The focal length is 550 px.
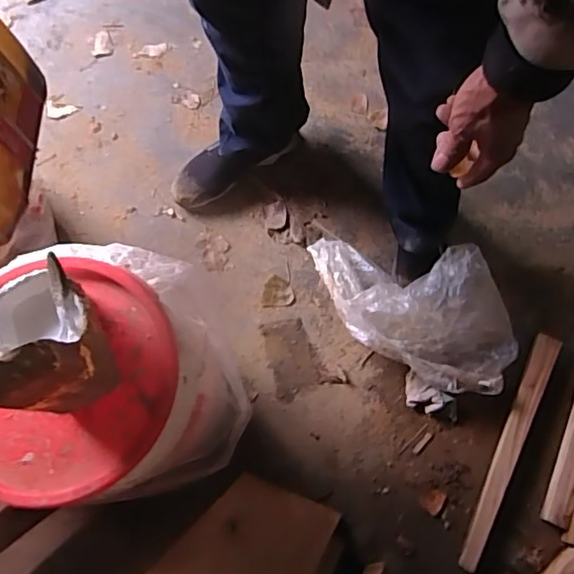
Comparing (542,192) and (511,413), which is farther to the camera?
(542,192)

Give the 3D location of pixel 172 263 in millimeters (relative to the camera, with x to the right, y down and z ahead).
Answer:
(-156, -33, 789)

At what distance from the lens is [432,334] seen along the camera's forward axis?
3.198 ft

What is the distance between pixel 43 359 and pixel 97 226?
717 mm

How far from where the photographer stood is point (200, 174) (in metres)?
1.146

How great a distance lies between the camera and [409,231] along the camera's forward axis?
1.014 meters

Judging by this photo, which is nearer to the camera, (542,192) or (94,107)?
(542,192)

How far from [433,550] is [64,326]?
731 mm

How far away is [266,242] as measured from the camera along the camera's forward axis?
1154 millimetres

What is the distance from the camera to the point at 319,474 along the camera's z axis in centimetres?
102.8

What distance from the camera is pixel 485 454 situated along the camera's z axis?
39.62 inches

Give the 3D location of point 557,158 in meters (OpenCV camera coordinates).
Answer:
(0.611, -0.290, 1.188)

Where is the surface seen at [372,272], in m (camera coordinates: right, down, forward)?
(0.166, -0.027, 1.052)

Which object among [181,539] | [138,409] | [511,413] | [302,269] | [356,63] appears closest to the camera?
[138,409]

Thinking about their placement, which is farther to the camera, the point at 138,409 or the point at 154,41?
the point at 154,41

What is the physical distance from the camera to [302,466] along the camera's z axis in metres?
1.029

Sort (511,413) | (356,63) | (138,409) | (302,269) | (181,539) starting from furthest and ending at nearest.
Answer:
(356,63), (302,269), (511,413), (181,539), (138,409)

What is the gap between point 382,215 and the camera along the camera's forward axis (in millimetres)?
1137

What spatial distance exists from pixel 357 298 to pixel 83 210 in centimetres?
63.1

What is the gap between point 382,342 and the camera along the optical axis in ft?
3.192

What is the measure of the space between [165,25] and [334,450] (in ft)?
3.384

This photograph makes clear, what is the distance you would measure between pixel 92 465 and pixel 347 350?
52.4cm

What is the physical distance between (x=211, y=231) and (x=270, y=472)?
49.4cm
